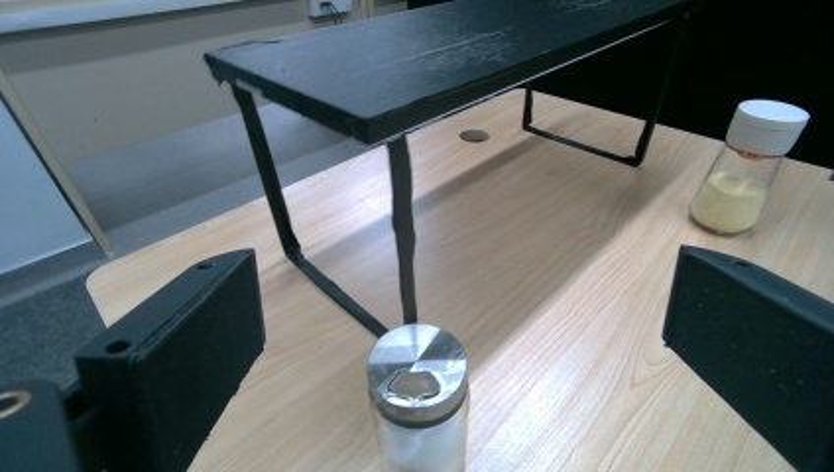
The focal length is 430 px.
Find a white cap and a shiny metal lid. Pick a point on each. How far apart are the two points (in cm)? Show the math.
White cap: pixel (768, 122), depth: about 45.9 cm
Shiny metal lid: pixel (417, 386), depth: about 28.1 cm
Gap in the image plane: about 44.0 cm
Depth gap = 45.9 - 28.1 = 17.8 cm
Total distance = sqrt(gap in the image plane^2 + depth gap^2) = sqrt(44.0^2 + 17.8^2) = 47.5 cm
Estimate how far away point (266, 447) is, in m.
0.370
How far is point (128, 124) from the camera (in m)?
1.388
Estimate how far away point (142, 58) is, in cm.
133.6
